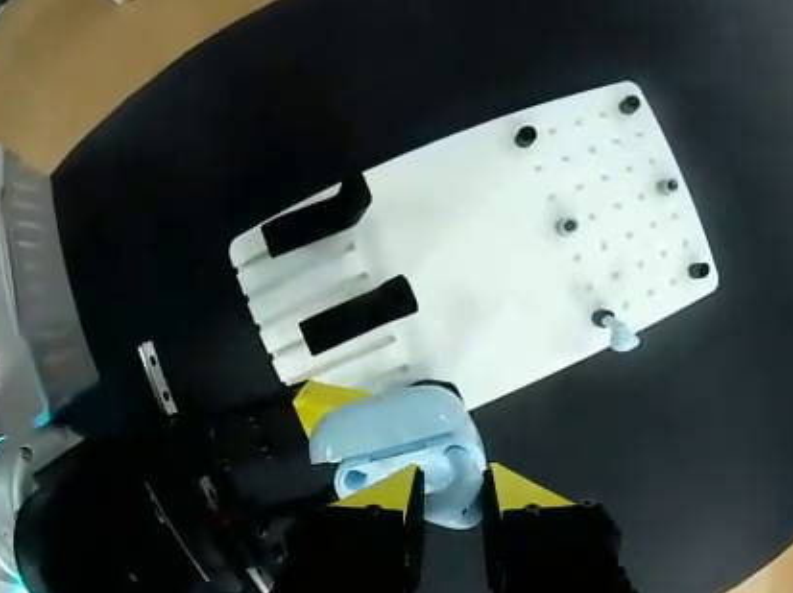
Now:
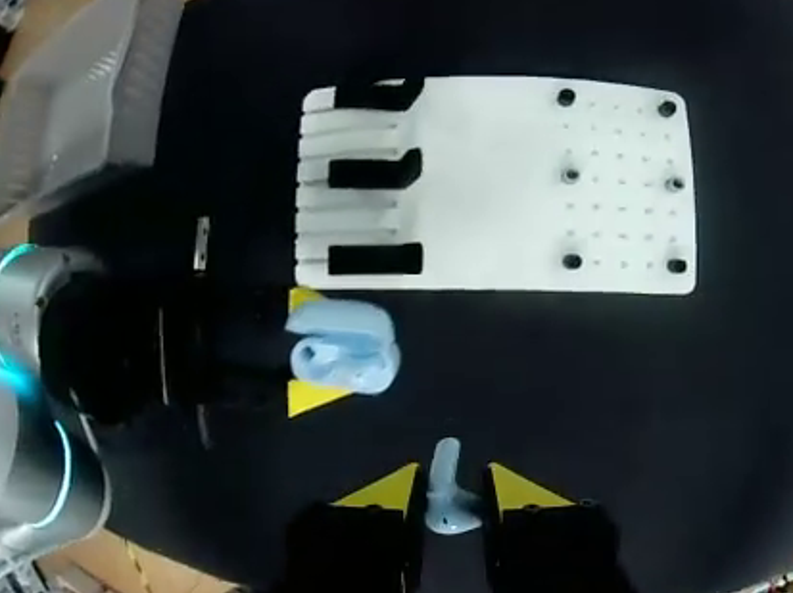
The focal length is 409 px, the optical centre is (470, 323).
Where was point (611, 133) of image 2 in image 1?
[586, 155]
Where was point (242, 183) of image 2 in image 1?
[208, 372]
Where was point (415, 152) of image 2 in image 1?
[398, 280]
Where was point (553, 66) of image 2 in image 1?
[494, 103]
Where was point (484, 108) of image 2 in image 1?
[443, 184]
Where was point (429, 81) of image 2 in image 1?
[369, 176]
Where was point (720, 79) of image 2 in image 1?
[659, 47]
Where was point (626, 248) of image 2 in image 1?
[647, 275]
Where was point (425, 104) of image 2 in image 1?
[376, 206]
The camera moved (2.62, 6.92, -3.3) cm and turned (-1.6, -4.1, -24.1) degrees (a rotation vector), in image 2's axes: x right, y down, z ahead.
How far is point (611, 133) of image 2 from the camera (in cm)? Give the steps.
Match in image 1: (586, 155)
Lens distortion: too large to triangulate
Depth by eye ≈ 26.0 cm
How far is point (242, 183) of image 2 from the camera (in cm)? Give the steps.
Match in image 1: (208, 372)
Lens distortion: too large to triangulate
Depth by eye ≈ 28.2 cm
